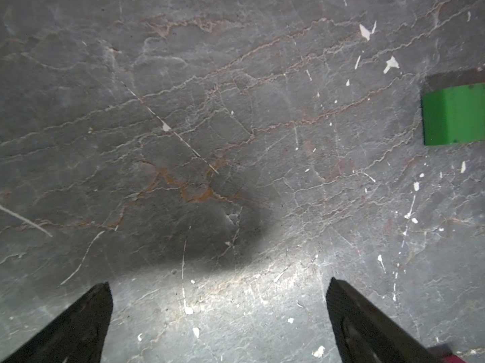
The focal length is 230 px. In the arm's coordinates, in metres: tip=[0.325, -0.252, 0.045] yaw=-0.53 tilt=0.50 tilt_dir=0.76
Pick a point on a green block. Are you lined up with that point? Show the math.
Green block: at (455, 108)
Where the gripper would land: (211, 267)
Error right in the image ≈ 0.137 m
Error up in the image ≈ 0.083 m
Image right, in the arm's axes = (cos(yaw), sin(yaw)) = (cos(-0.53), sin(-0.53)) = (0.863, -0.506)
Image up, in the arm's axes = (-sin(yaw), cos(yaw)) = (0.506, 0.863)
Move = error right × image right + error up × image up = 0.137 × (0.863, -0.506) + 0.083 × (0.506, 0.863) = (0.160, 0.002) m
Goal = tip + move = (0.325, -0.252) + (0.160, 0.002) = (0.485, -0.250) m
Length of the move = √(0.160² + 0.002²) = 0.160 m
Lined up (within 0.02 m)? 0.160 ≥ 0.02, so no
